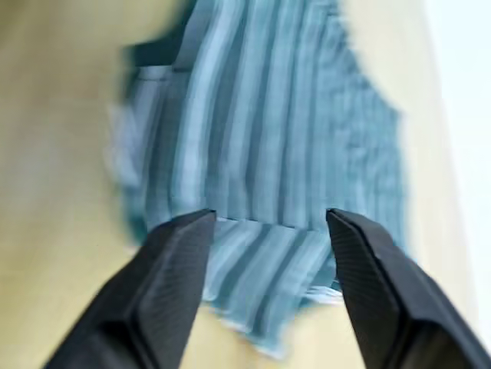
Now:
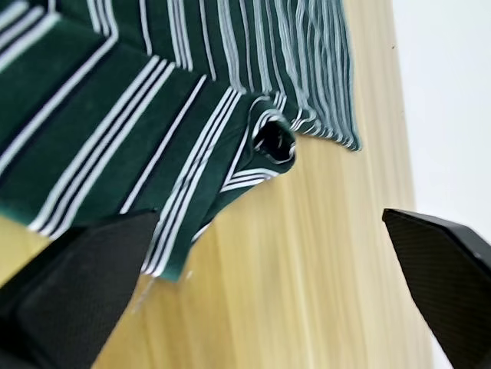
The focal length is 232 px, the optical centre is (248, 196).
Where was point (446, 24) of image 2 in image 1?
out of view
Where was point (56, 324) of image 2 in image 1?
on the gripper
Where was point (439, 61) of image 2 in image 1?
out of view
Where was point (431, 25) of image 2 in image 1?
out of view
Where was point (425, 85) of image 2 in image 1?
out of view
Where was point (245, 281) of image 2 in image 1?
out of view
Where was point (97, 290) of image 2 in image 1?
on the gripper
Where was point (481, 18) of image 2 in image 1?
out of view
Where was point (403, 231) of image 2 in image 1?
on the gripper
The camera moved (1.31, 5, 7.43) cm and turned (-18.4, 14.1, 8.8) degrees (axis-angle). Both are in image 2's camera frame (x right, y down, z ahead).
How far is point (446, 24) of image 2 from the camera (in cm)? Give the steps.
In image 1: out of view, so can't triangulate
Depth by eye: about 50.2 cm
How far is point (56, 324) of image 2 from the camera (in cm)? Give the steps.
In image 1: it moves with the camera, so can't triangulate
Depth by eye: about 4.7 cm
